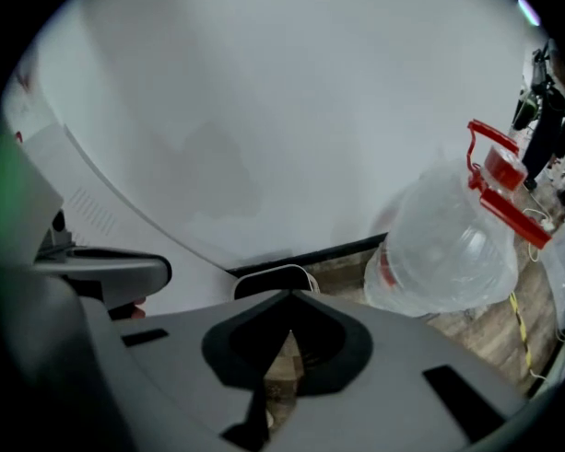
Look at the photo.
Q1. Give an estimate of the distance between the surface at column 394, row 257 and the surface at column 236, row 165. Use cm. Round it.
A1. 37cm.

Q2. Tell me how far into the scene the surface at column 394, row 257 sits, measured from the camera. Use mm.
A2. 250mm.

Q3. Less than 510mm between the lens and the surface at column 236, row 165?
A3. Yes.

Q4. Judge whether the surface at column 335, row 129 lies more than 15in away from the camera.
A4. No.

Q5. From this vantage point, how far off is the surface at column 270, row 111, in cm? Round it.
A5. 16cm.

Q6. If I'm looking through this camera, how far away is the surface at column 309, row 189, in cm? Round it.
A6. 28cm.

